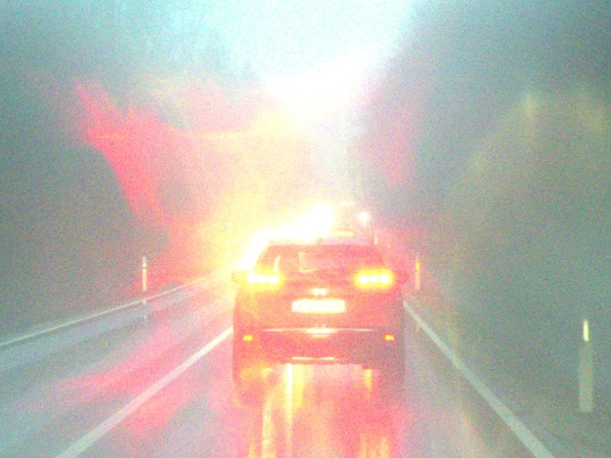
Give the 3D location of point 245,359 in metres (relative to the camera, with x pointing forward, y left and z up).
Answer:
(22.73, 0.57, -1.25)

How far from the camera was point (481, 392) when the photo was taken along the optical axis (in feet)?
74.6

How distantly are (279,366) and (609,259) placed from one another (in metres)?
3.62

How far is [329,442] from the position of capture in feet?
74.4

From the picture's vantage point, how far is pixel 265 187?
897 inches

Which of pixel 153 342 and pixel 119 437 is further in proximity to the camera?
pixel 153 342

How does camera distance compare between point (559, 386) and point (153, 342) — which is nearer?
point (559, 386)

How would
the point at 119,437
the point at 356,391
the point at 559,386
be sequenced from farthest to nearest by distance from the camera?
the point at 356,391, the point at 559,386, the point at 119,437

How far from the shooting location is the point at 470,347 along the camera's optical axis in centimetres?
2271

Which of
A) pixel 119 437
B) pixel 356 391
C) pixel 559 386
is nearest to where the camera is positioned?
pixel 119 437

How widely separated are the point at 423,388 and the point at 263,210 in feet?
7.54

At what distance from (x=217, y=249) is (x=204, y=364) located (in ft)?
3.64

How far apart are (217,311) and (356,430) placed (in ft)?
5.81

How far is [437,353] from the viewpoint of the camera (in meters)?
22.8

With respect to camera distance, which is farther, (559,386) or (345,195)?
(345,195)

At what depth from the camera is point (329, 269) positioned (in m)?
22.8

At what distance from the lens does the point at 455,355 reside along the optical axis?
22680 millimetres

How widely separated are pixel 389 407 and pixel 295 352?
3.46 feet

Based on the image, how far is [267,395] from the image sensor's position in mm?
22718

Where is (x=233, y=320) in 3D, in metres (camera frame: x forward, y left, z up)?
(22.77, 0.69, -0.88)

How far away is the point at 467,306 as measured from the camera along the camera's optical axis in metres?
22.7

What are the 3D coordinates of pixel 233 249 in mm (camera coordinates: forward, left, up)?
(22795, 694, -197)

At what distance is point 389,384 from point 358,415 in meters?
0.42
